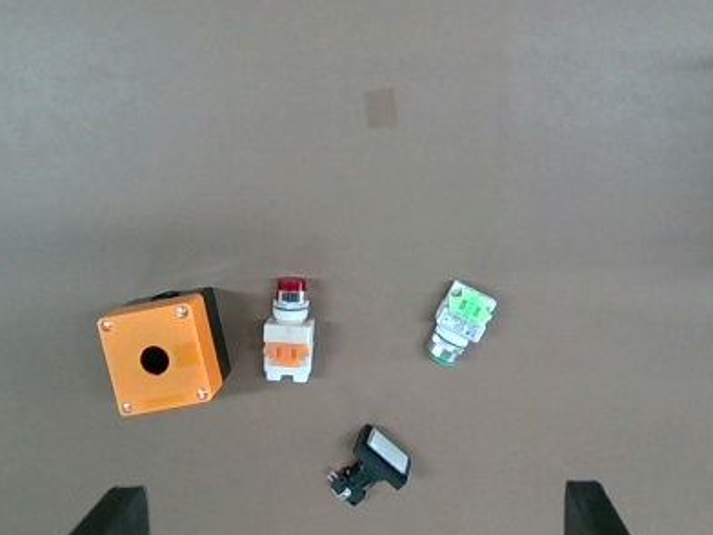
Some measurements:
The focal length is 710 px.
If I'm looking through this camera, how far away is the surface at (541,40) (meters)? Looks like 0.537 meters.
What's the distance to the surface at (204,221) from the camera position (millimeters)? Maybe 579 millimeters.
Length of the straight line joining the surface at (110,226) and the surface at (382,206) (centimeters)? Estimated: 22.2 centimeters.
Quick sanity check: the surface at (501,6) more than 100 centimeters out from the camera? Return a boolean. False
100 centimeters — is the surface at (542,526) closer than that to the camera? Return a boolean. True
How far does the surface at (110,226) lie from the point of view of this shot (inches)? The surface at (110,226) sits about 23.0 inches away.
